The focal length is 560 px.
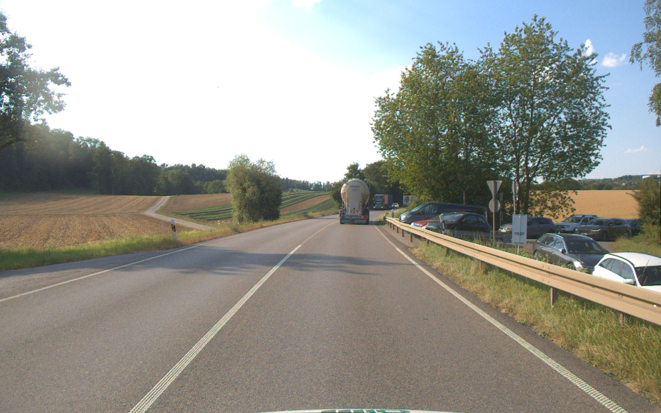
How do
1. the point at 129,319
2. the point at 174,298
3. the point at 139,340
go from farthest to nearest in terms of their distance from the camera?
the point at 174,298, the point at 129,319, the point at 139,340

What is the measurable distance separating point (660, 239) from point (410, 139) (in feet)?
57.8

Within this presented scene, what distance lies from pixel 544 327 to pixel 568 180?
133 ft

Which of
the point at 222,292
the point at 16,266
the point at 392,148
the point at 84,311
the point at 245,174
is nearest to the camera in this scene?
the point at 84,311

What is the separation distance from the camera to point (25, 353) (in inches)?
223

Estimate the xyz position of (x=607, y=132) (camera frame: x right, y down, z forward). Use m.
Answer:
(20.55, -5.08, 42.01)

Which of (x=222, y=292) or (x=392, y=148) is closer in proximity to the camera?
(x=222, y=292)

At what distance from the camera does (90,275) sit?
12.1 metres

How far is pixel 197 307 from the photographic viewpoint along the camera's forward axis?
8.26 metres

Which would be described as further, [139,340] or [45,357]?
[139,340]

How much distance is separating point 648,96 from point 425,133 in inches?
756

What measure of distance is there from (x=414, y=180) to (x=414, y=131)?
3.69 m

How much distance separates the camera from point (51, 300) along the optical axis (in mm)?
8946

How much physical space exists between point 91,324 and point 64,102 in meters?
17.3

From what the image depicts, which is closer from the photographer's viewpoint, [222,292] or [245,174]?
[222,292]

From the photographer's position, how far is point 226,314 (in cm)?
788

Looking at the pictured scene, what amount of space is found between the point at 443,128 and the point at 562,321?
33.3 metres

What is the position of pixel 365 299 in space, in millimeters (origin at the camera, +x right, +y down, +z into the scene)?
(484, 1513, 9125)

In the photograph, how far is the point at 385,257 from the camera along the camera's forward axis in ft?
55.5

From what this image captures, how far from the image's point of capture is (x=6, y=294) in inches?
372

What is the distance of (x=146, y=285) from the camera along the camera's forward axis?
1049 centimetres

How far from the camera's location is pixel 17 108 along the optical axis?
69.7 feet

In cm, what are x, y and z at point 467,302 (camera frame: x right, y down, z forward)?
(214, 155, 909)
